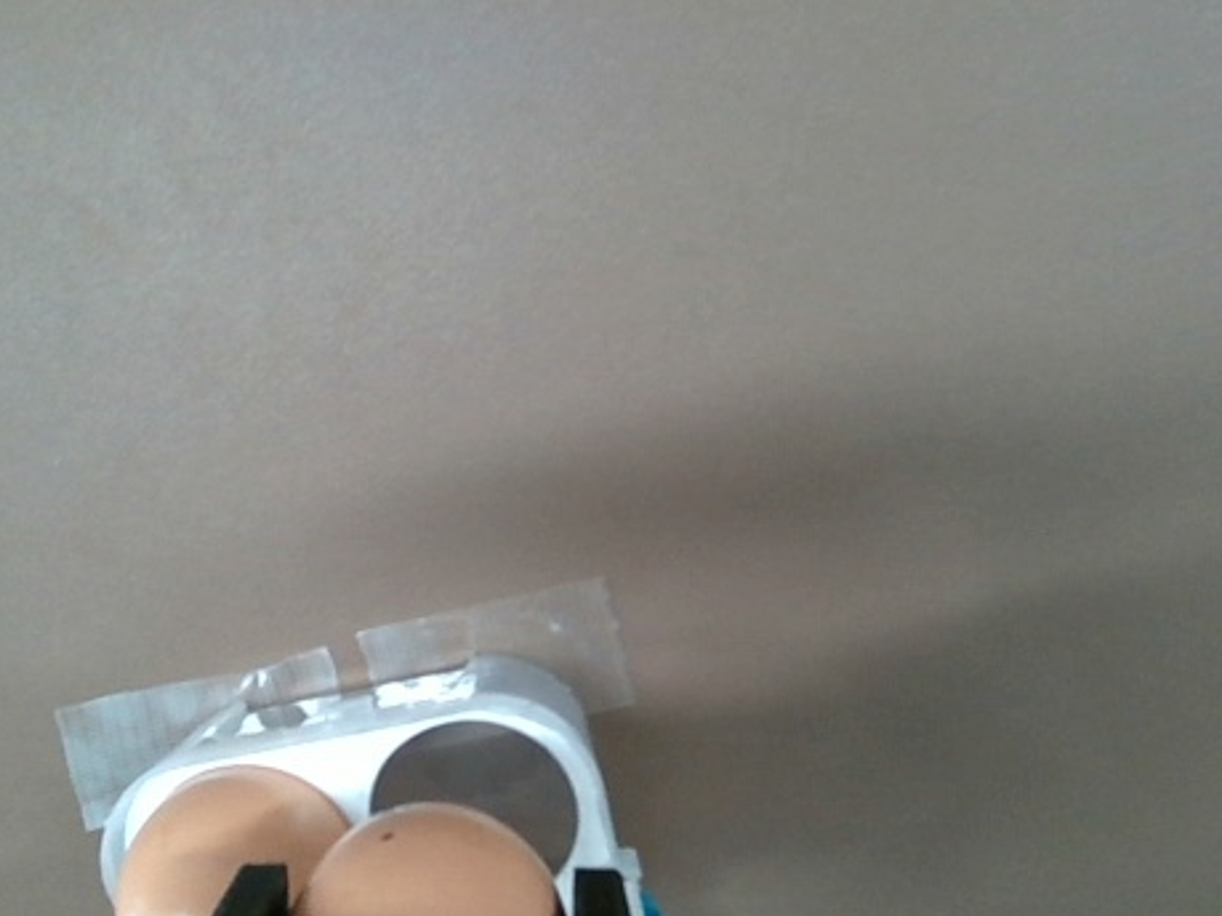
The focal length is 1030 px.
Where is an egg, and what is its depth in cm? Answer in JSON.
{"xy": [238, 813], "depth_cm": 18.9}
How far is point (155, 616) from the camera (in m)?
0.23
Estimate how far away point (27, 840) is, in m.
0.24
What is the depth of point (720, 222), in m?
0.21
